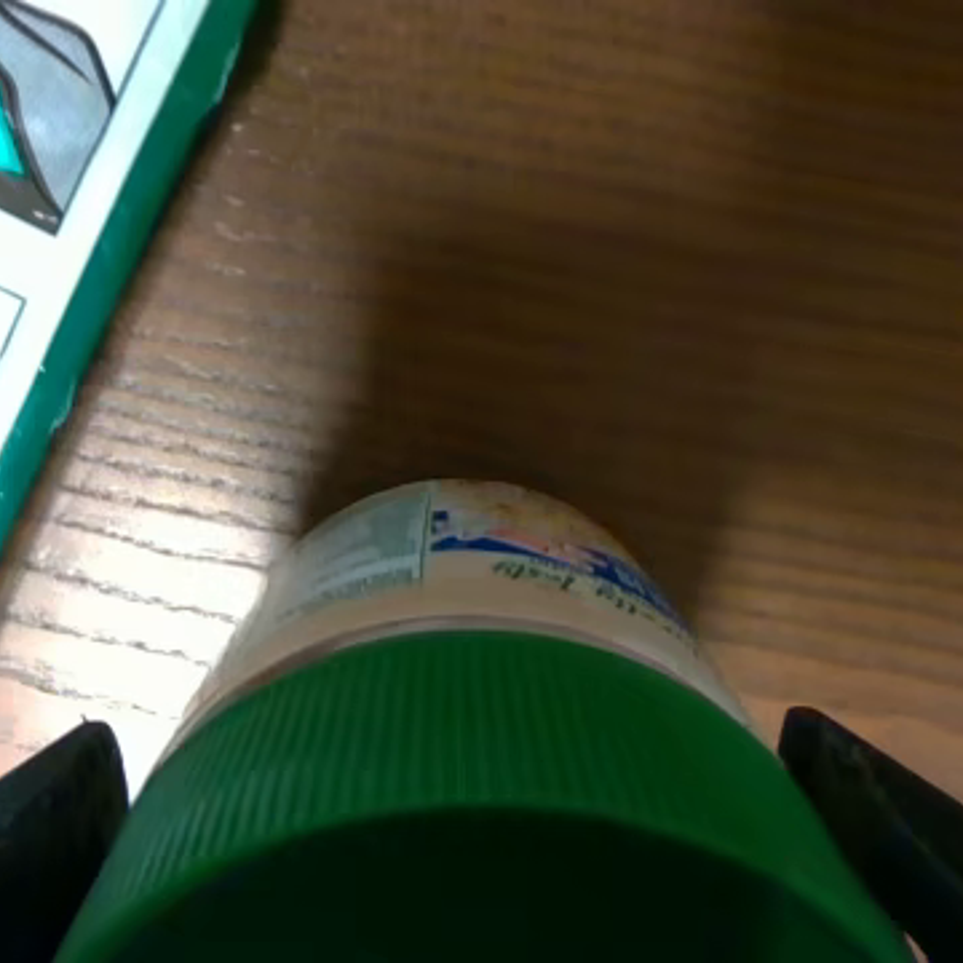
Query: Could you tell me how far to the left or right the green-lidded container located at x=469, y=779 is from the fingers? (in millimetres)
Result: 3 millimeters right.
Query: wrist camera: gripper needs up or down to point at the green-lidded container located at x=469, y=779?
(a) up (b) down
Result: (a) up
